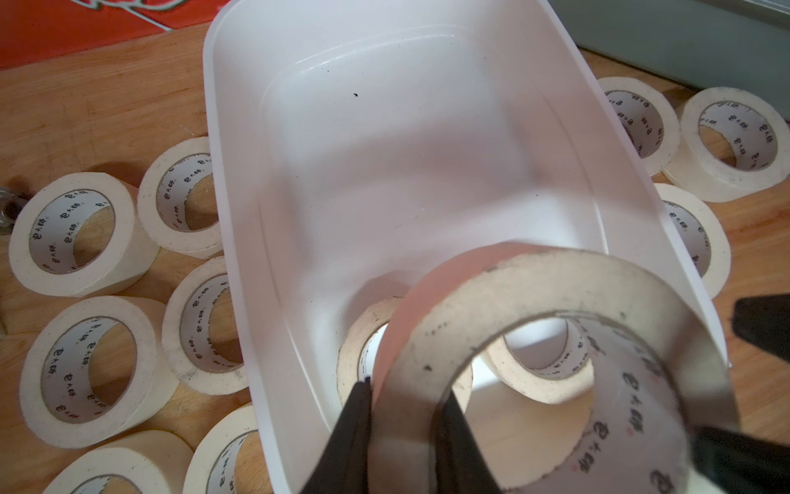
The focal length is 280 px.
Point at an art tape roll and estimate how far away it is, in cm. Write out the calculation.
Pixel: (103, 419)
Endpoints: (82, 300), (107, 438)
Size in pixels = √((107 - 82)² + (438 - 300)²) = 140 px
Real size ≈ 11.4 cm
Depth = focal length · real size / size in pixels = 280 · 11.4 / 140 = 22.8 cm
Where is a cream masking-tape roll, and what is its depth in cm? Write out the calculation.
Pixel: (643, 108)
Endpoints: (626, 77), (670, 159)
Size in pixels = √((670 - 626)² + (159 - 77)²) = 93 px
Real size ≈ 9.8 cm
Depth = focal length · real size / size in pixels = 280 · 9.8 / 93 = 29.5 cm
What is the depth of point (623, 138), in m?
0.232
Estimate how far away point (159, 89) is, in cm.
34.6
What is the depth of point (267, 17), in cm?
29.0
